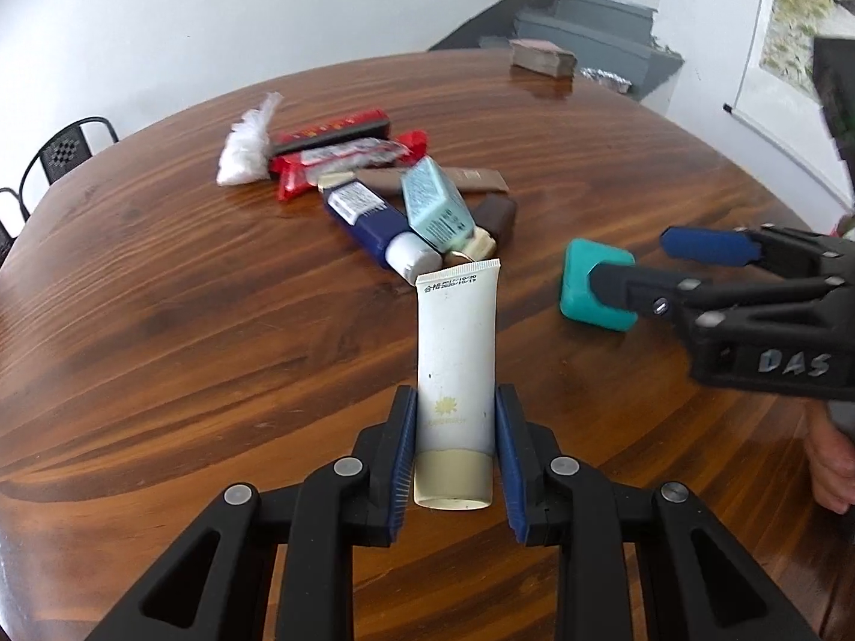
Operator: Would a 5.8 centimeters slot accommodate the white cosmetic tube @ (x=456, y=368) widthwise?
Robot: Yes.
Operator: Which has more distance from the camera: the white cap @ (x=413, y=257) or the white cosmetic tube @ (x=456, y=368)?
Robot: white cap
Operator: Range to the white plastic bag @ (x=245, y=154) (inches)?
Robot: 9.2
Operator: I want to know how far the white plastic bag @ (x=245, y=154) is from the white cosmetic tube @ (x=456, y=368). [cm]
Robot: 24.1
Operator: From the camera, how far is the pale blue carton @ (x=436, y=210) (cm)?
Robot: 17.2
